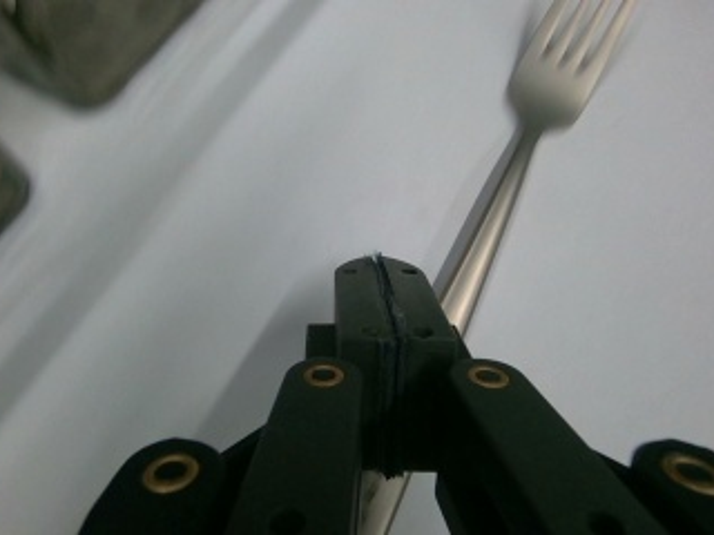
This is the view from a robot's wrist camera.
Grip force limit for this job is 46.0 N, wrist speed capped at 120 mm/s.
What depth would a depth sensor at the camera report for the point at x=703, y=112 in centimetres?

The camera is 15.5 centimeters from the point at x=703, y=112.

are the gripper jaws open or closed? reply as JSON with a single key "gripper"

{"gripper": "closed"}

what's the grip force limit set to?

46.0 N

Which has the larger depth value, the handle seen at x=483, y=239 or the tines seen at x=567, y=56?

I'd go with the tines.

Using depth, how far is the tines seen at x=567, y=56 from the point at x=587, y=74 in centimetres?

About 0.9 centimeters, straight-line.

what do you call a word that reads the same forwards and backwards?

It's called a palindrome.

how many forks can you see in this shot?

one fork

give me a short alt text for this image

Black robot gripper above a metal fork on a white surface

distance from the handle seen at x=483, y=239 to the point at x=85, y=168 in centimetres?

Around 10.6 centimeters.

